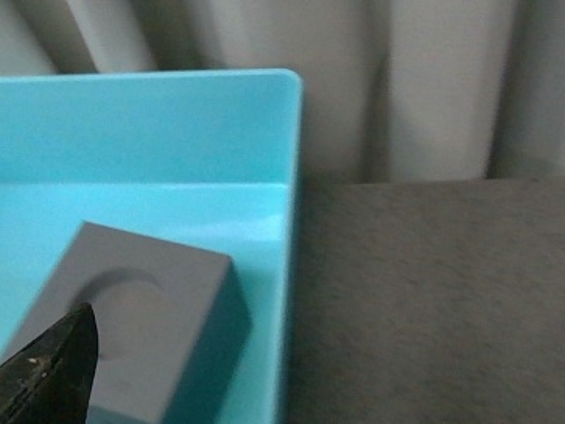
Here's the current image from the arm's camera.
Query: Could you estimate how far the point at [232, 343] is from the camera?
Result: 348 mm or so.
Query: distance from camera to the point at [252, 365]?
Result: The point at [252, 365] sits about 368 mm away.
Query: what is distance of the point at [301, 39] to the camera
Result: Approximately 374 mm.
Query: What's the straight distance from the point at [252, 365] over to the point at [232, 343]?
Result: Roughly 28 mm.
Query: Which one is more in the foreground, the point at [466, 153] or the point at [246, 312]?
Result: Should be the point at [246, 312].
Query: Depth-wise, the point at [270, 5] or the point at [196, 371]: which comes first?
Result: That's the point at [196, 371].
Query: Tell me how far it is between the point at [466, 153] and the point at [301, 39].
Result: ~141 mm
